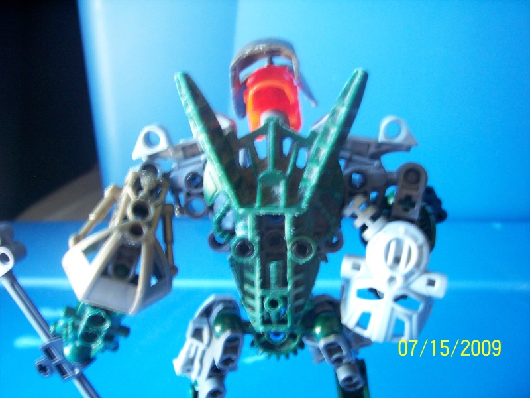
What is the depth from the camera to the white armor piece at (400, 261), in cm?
17.4
